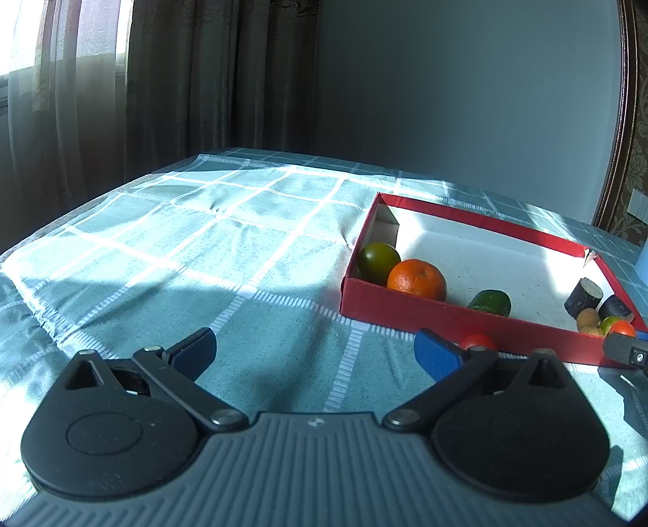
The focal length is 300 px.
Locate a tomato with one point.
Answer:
(477, 342)

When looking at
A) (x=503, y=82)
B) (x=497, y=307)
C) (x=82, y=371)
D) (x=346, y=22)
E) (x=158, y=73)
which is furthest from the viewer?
(x=346, y=22)

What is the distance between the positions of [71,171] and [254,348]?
0.710 m

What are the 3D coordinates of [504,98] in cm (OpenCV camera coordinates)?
(67.3, -56.7, 81.7)

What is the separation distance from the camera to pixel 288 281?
0.791 ft

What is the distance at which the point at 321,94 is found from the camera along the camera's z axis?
1183 millimetres

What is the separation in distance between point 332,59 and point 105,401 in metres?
1.359

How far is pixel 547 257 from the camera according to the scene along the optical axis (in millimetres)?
301

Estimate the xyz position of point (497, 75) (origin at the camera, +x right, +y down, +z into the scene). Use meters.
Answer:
(0.653, -0.653, 0.791)

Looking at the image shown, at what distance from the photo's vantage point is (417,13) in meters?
0.828

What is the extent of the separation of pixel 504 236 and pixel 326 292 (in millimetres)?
244

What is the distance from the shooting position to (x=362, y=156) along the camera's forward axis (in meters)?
1.216

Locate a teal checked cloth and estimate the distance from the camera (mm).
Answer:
(201, 244), 277 mm

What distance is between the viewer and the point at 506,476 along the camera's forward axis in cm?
3.5

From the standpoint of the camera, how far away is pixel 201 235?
11.43 inches

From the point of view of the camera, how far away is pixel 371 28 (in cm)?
94.6

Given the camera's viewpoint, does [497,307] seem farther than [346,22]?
No

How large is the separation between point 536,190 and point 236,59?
3.786 ft

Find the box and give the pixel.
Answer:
[466,320]

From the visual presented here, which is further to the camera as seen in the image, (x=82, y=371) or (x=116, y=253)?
(x=116, y=253)
